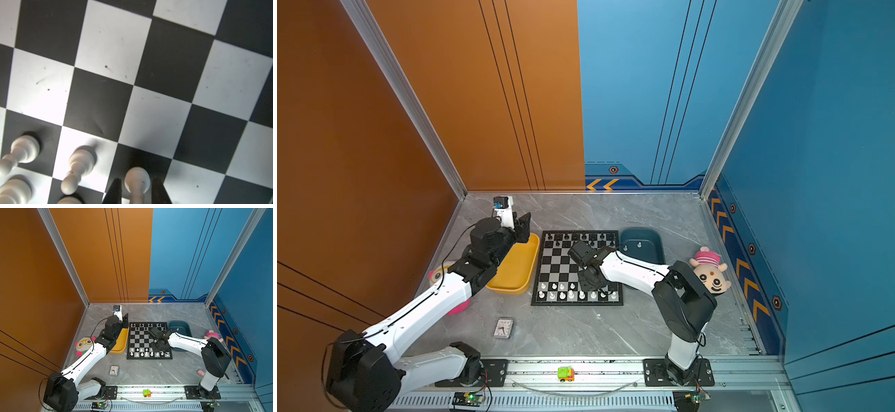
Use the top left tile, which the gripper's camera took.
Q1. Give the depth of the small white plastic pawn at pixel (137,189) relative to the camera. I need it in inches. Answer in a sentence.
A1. I'd estimate 3.8 in.

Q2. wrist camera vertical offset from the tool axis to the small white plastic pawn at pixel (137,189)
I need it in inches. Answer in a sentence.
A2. Offset is 0.1 in down.

